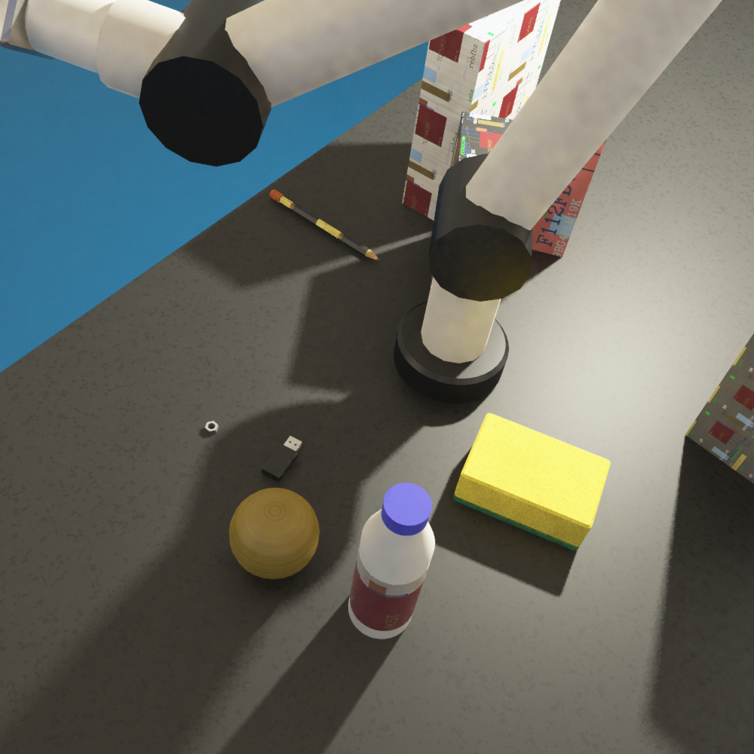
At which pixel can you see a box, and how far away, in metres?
(475, 84), 0.789 metres

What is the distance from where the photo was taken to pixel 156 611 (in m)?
0.63

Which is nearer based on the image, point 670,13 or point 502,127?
point 670,13

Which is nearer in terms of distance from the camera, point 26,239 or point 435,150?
point 435,150

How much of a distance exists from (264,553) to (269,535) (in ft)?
0.04

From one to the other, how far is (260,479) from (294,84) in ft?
1.05

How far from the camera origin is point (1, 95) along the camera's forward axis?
206.8 cm

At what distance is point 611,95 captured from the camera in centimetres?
54.2

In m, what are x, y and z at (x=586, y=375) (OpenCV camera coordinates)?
(0.198, -0.001, 0.813)

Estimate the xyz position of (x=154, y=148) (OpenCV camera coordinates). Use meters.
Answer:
(-0.517, -0.531, 2.004)

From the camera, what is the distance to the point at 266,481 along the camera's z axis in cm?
70.5

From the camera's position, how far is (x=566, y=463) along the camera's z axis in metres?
0.70

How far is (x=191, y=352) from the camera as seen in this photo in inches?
30.72

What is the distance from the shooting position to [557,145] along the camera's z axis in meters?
0.58

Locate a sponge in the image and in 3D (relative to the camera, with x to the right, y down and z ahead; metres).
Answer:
(532,481), at (0.124, 0.083, 0.685)

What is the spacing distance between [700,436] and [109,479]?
1.674 feet

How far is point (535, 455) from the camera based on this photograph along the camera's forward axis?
27.59 inches

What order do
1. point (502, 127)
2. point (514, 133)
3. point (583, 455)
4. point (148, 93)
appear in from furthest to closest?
point (502, 127)
point (583, 455)
point (514, 133)
point (148, 93)

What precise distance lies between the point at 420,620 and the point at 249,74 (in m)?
0.40
